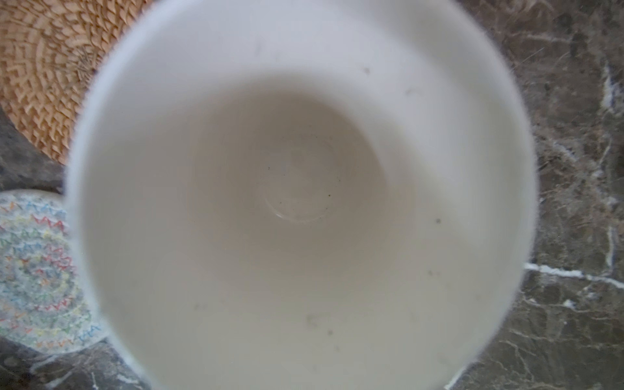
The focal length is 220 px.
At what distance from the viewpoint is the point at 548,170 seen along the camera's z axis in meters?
0.16

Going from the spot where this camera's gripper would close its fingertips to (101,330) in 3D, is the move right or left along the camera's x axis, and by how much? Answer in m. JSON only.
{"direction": "left", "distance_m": 0.143}

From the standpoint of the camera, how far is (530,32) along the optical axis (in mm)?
139

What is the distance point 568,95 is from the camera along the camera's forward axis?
0.15 meters

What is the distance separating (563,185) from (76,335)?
0.36 m

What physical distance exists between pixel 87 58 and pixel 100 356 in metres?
0.19

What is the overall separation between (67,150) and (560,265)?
1.155ft

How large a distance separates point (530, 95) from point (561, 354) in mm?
206

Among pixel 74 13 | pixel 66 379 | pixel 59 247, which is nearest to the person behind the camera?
pixel 74 13

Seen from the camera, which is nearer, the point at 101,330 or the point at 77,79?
the point at 77,79

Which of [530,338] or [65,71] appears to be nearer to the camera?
[65,71]

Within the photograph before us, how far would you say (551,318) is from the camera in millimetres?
180

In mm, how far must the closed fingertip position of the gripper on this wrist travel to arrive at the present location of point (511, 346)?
202

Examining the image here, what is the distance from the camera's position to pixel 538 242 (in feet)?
0.55

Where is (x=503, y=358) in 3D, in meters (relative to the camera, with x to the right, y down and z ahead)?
(0.162, 0.130, 0.184)

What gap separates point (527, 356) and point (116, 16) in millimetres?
370

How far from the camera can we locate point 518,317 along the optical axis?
177mm

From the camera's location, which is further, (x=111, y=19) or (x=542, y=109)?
(x=542, y=109)

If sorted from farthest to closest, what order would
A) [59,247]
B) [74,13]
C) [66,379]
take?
[66,379], [59,247], [74,13]

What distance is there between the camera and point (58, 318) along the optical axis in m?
0.15

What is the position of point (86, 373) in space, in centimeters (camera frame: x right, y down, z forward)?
(-16.9, 12.6, 16.3)

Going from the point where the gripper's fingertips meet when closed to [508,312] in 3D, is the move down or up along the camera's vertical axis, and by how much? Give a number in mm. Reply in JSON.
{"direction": "down", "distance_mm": 39}

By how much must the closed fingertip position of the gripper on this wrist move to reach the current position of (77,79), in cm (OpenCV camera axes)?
(-13.2, -11.1, 2.9)

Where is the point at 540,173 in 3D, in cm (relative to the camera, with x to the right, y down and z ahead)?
(16.4, -1.3, 15.6)

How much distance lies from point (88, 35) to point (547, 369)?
15.84 inches

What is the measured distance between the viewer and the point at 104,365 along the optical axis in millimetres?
163

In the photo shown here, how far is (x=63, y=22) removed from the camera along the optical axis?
118 mm
